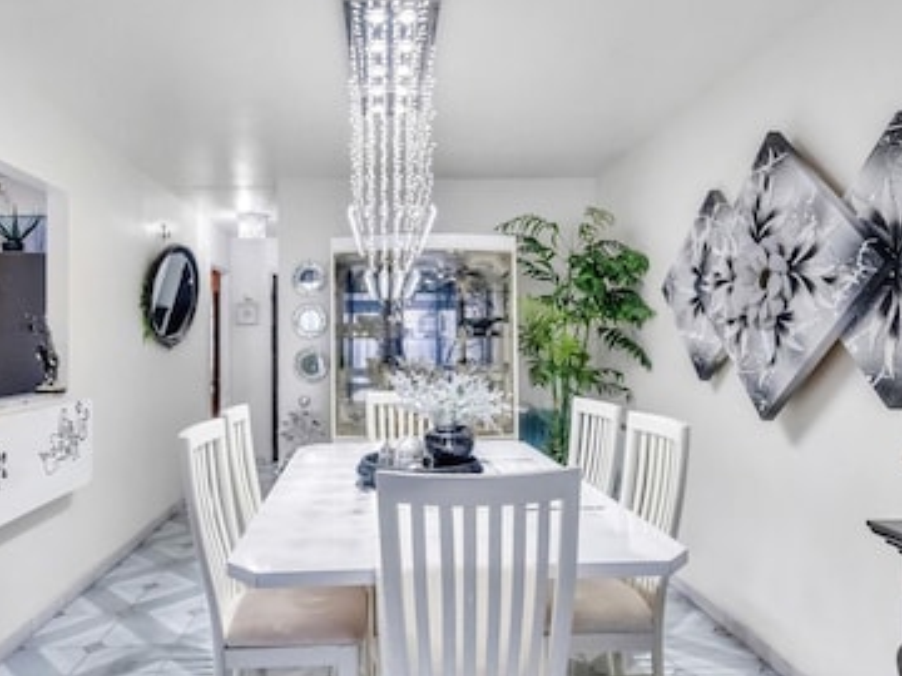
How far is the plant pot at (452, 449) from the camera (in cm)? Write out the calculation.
Opposite edges: (424, 446), (474, 446)
Actual span ≈ 18.3 cm
Span in pixels = 474 − 424 = 50 px
Focal length ≈ 670 px
Distance = focal length × actual span / span in pixels = 670 × 18.3 / 50 = 245.2 cm
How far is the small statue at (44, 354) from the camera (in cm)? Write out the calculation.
Opposite edges: (41, 315), (50, 393)
Actual span ≈ 37.2 cm
Span in pixels = √((50 − 41)² + (393 − 315)²) = 79 px
Distance = focal length × actual span / span in pixels = 670 × 37.2 / 79 = 315.5 cm
